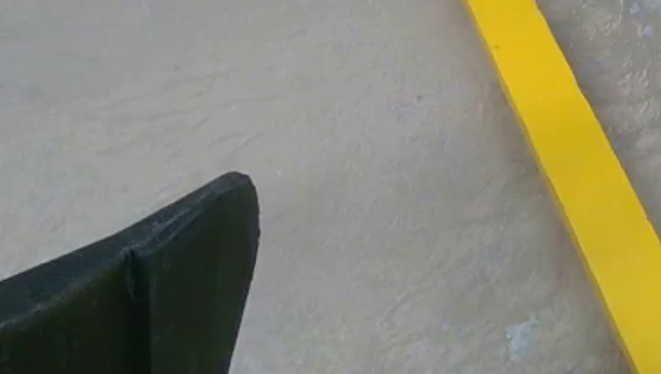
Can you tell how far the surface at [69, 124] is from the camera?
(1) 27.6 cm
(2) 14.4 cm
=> 1
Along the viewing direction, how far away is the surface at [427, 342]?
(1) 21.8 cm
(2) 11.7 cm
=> 1
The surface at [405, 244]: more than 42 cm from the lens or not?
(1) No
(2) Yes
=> 1
